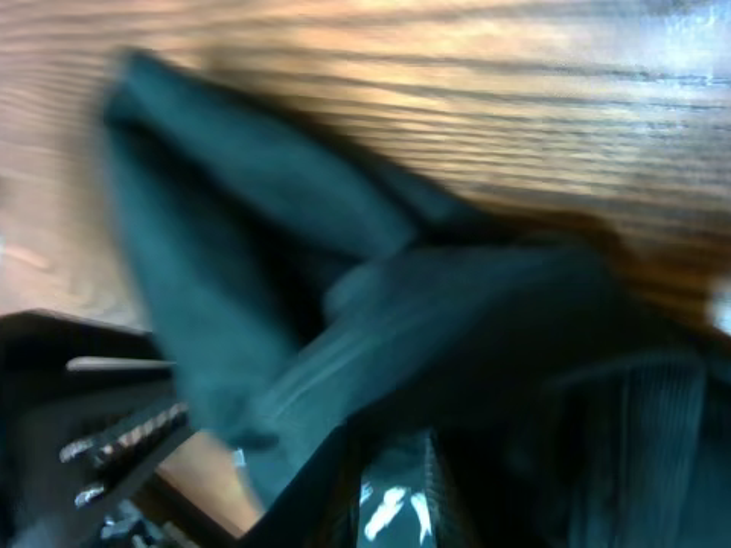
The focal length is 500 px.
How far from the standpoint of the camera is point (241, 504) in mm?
323

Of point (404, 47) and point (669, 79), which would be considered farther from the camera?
point (404, 47)

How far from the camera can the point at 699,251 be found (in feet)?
0.283

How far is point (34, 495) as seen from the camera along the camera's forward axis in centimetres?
16.0

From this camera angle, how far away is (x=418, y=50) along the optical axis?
105mm

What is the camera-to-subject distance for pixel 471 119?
4.09 inches

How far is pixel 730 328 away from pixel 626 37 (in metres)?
0.056

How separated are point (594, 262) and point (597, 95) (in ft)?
0.103

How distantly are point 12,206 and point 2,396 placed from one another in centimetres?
24.1

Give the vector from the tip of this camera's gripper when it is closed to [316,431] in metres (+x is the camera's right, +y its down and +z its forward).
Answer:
(-0.016, 0.003, 0.023)

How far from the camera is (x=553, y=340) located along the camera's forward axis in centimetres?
9.5

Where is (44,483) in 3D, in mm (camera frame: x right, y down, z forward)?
(-101, 67, 161)

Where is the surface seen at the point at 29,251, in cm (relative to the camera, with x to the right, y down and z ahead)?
(-23.9, -1.6, 36.3)

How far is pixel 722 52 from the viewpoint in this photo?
0.072 m

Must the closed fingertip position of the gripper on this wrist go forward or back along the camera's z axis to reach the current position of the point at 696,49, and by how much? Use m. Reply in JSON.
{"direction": "back", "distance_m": 0.021}

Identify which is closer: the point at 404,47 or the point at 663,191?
the point at 663,191

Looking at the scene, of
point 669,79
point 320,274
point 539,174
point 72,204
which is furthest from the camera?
point 72,204

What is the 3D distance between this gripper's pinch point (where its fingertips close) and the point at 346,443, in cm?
1.5

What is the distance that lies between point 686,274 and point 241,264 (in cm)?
10.6

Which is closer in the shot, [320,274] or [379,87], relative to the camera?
[379,87]

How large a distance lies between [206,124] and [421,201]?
0.198 feet

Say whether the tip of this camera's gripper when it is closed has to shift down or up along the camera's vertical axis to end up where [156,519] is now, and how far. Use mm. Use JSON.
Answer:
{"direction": "down", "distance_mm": 159}

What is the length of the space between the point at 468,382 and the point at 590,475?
0.030m

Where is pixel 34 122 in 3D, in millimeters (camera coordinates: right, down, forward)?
(-166, -76, 254)

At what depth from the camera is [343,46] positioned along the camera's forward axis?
116 mm

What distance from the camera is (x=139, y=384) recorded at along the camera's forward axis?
0.588 ft

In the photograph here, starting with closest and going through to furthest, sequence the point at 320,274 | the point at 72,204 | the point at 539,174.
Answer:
the point at 539,174 < the point at 320,274 < the point at 72,204
